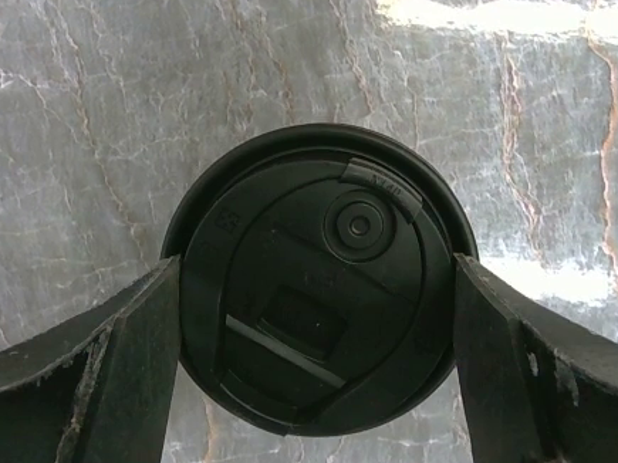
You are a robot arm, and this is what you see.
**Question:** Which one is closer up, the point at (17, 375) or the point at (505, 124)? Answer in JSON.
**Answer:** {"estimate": "point at (17, 375)"}

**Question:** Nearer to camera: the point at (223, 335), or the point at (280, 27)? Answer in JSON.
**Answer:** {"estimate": "point at (223, 335)"}

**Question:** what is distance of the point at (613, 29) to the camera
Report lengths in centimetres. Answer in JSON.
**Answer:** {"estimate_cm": 22.3}

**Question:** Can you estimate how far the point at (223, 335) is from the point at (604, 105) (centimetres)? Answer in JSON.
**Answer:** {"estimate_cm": 18.7}

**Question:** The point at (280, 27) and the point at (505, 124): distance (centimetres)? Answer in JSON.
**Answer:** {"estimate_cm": 10.4}

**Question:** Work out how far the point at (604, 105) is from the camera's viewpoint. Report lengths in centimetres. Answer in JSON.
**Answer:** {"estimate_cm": 22.9}

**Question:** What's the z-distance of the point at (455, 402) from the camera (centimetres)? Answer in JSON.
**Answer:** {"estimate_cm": 25.6}

